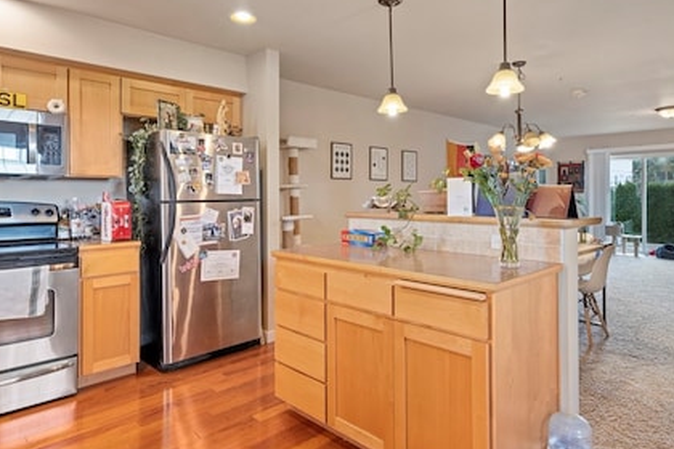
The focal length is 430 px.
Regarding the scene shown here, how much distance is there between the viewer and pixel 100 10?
2846 mm

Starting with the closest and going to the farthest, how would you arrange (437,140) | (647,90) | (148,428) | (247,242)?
1. (148,428)
2. (247,242)
3. (647,90)
4. (437,140)

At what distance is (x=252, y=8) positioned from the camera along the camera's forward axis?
277 centimetres

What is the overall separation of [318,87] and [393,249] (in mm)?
2855

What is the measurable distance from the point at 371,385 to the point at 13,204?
2.66m

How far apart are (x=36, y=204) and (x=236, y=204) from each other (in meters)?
1.33

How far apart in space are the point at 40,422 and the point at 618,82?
5676 mm

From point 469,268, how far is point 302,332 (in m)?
0.99

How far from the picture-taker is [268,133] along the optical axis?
3.67 meters

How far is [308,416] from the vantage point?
93.1 inches

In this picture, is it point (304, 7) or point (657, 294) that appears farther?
point (657, 294)

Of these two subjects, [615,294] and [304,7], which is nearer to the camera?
[304,7]

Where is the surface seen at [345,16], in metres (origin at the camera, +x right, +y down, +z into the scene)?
(0.07, -1.44, 2.88)

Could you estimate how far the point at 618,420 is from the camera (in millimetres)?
2326

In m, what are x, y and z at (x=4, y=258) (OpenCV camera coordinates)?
(-1.87, 0.18, 2.56)

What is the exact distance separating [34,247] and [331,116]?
10.2 feet

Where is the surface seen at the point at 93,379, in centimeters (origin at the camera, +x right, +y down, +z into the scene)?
(-159, 100, 303)

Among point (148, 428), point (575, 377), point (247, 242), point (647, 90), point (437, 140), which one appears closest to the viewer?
point (575, 377)

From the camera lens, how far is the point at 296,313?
7.93 ft

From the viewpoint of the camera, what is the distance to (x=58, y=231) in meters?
3.17

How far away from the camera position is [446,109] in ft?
20.1

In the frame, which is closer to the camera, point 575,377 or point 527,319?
point 527,319

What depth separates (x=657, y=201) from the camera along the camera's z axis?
317 inches
